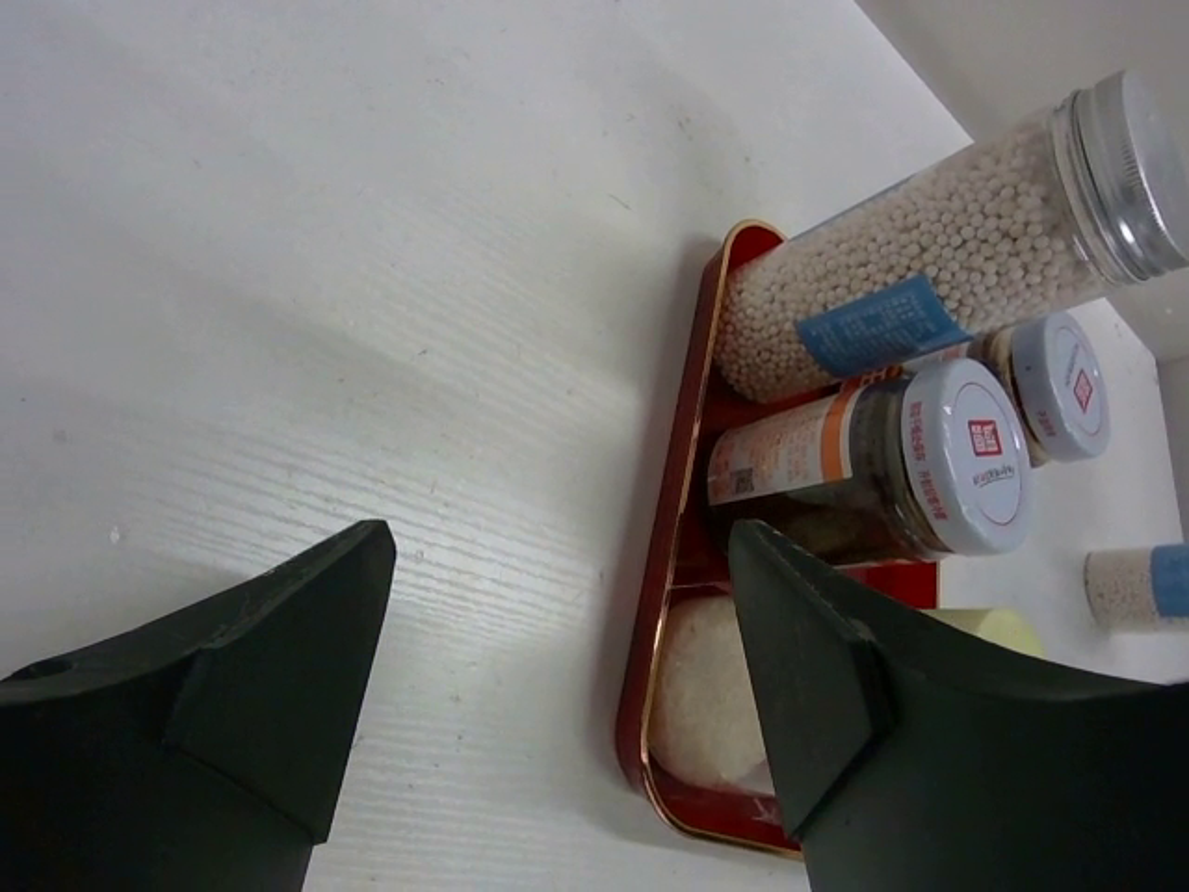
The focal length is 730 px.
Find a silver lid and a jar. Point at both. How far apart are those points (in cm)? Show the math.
Silver lid: pixel (1137, 184), depth ≈ 18.5 cm
Jar: pixel (1059, 212), depth ≈ 19.6 cm
Offset across the image ≈ 1.3 cm
Depth offset = 19.6 − 18.5 = 1.1 cm
Distance = √(offset across the image² + depth offset²) = √(1.3² + 1.1²) = 1.7 cm
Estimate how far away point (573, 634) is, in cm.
23.2
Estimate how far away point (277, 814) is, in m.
0.10
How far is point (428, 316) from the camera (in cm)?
22.3
